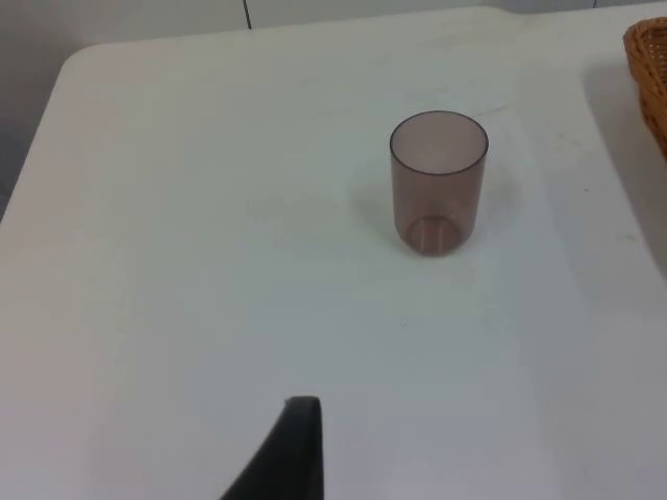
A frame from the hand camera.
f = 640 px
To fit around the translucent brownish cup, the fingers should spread six centimetres.
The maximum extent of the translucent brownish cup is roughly eleven centimetres.
